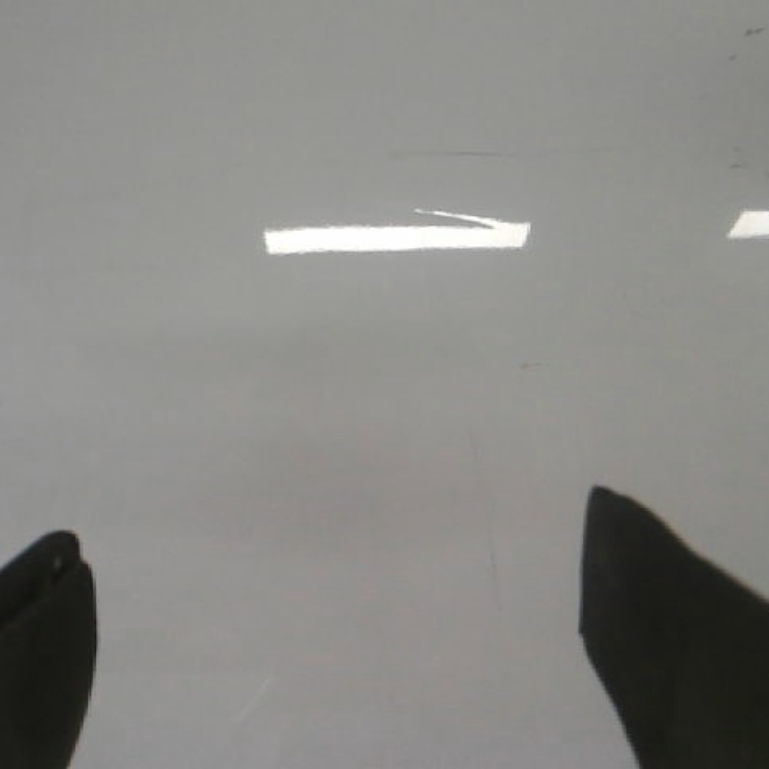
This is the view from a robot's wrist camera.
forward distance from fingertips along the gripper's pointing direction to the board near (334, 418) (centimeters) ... 24.3
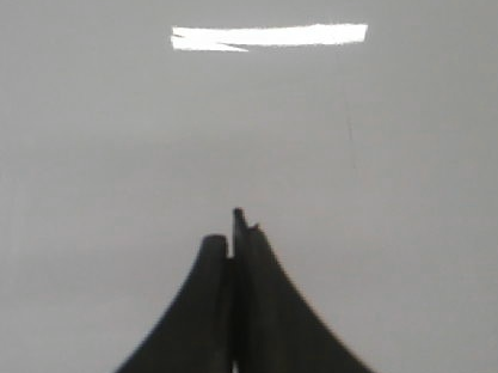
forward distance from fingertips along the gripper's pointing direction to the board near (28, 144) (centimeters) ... 21.5
